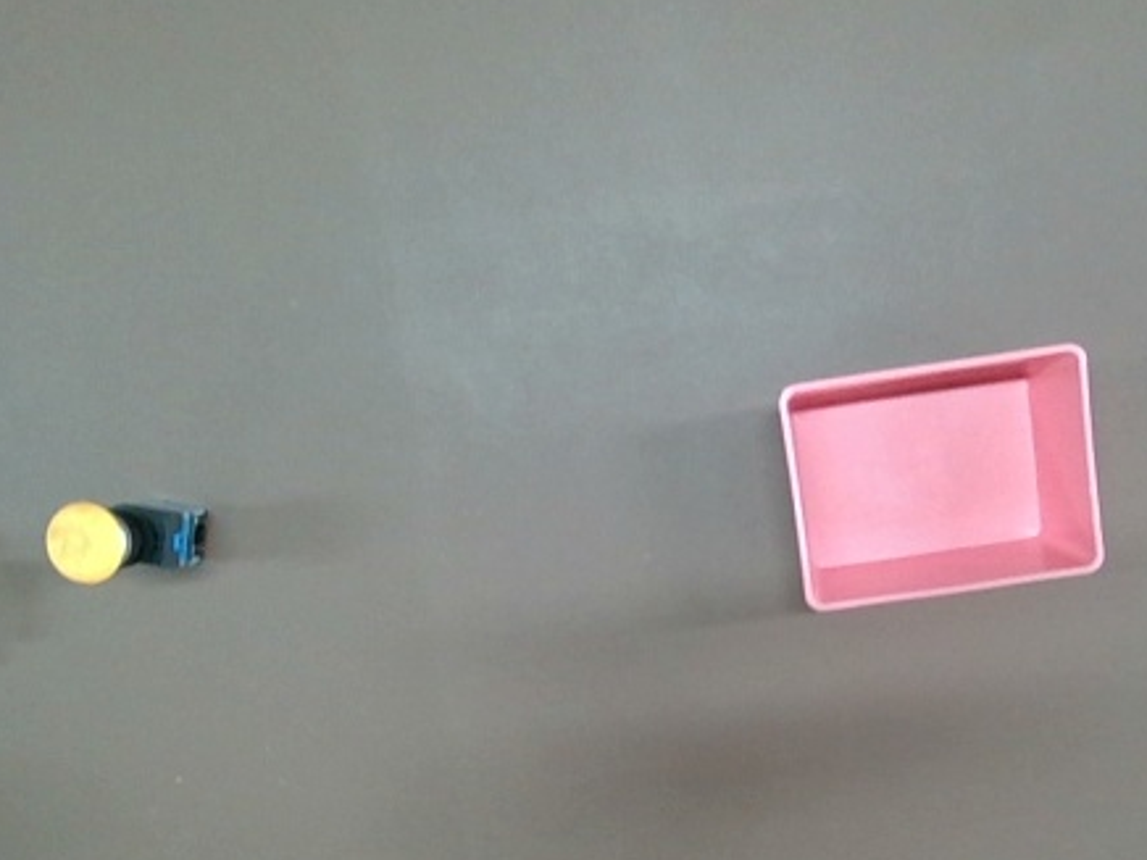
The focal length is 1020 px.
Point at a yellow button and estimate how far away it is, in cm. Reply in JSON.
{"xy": [88, 540], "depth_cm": 49.0}
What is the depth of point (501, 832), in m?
0.590
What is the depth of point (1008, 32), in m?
0.513
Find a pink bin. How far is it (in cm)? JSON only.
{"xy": [943, 474], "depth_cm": 55.0}
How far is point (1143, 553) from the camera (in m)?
0.555
